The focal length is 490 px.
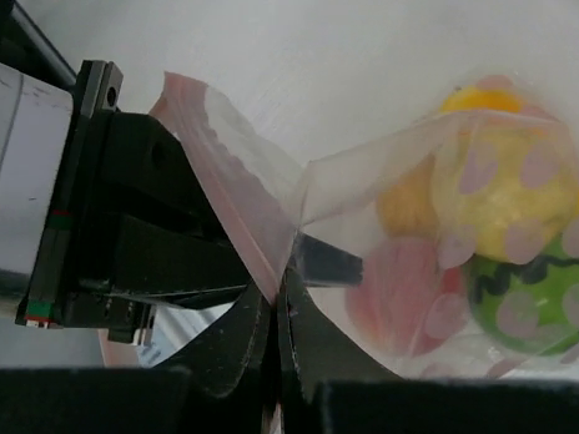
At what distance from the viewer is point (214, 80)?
1.496 feet

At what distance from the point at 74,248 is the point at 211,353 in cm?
6.3

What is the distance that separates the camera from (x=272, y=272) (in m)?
0.13

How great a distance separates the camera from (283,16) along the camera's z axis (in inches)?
17.22

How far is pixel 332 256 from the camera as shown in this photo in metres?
0.20

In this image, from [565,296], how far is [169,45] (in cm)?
40.7

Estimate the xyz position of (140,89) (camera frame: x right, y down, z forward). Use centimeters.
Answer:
(-14.8, -12.7, 48.0)

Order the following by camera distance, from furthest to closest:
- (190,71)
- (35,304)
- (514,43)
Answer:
(190,71), (514,43), (35,304)

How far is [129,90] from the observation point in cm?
48.4

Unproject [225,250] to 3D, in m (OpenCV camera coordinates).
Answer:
(-0.022, 0.011, 0.165)

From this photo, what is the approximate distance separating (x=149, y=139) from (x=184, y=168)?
18 mm

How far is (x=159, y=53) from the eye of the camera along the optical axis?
47.6 centimetres

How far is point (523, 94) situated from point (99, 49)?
0.41 meters

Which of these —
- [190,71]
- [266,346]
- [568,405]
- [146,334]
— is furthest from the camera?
[190,71]

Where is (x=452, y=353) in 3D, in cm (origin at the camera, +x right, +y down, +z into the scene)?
(12.7, 10.7, 38.3)

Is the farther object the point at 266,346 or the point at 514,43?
the point at 514,43

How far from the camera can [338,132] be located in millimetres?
416

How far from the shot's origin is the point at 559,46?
0.37m

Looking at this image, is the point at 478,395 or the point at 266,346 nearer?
the point at 478,395

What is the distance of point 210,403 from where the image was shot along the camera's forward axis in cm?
4.0

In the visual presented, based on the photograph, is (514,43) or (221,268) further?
(514,43)

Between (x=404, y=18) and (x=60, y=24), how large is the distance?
0.36 m

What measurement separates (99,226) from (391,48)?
340mm
